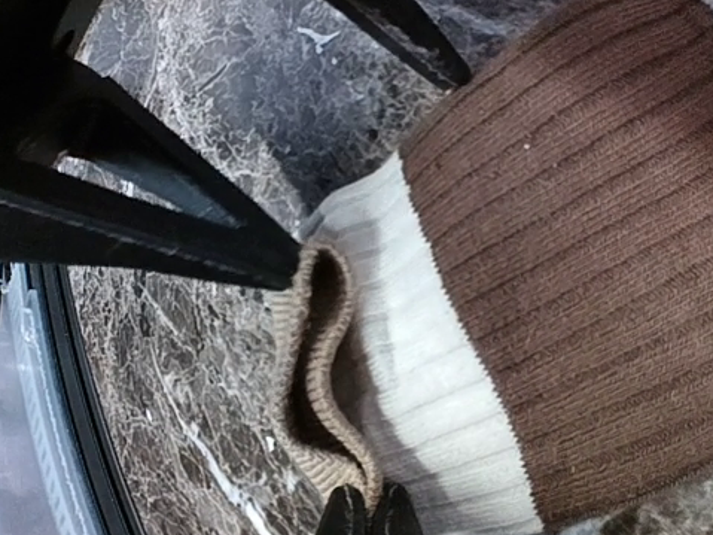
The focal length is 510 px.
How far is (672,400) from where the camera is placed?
6.2cm

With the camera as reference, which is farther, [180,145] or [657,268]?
[180,145]

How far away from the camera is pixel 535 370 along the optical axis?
7.7 centimetres

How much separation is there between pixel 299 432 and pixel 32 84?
0.094 m

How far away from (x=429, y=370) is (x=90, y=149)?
9.3 centimetres

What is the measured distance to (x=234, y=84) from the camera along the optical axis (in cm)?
14.8

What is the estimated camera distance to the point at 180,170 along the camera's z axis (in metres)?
0.104

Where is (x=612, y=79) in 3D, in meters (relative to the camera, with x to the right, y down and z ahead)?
(0.040, -0.029, 0.069)

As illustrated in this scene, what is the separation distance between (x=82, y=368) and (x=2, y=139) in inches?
7.04

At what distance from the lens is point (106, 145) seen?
10.8cm

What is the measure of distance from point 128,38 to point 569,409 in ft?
0.821

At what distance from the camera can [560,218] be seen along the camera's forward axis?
0.246ft

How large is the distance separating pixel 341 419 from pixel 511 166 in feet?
0.187

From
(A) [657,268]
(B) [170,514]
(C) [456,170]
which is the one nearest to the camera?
(A) [657,268]

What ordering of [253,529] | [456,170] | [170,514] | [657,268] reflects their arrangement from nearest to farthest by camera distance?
[657,268]
[456,170]
[253,529]
[170,514]

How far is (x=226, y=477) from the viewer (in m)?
0.137

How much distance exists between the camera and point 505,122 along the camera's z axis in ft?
0.269

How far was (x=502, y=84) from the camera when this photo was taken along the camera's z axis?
0.082 metres

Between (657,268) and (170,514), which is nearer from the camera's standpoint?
(657,268)

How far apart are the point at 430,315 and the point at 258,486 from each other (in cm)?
7.4

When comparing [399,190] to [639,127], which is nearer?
[639,127]

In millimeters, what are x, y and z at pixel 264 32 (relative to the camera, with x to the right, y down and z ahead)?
(-28, -71, 141)

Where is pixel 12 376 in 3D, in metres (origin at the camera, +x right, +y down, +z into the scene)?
(-0.264, 0.085, 0.326)
